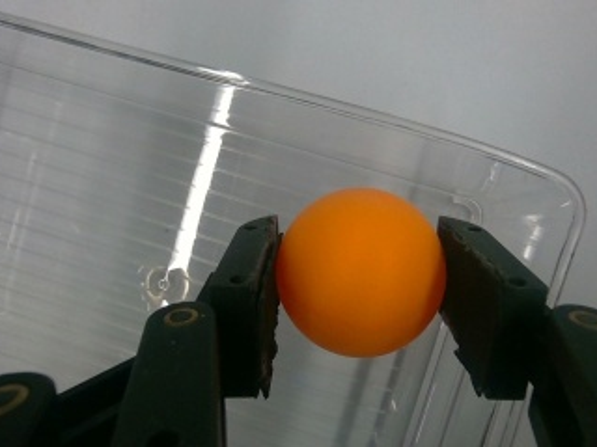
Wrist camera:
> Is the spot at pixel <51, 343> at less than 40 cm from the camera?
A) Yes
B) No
A
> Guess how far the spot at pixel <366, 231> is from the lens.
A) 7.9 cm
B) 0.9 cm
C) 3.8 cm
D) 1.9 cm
A
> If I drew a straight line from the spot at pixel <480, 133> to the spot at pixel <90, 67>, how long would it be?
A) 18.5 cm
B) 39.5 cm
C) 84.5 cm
A
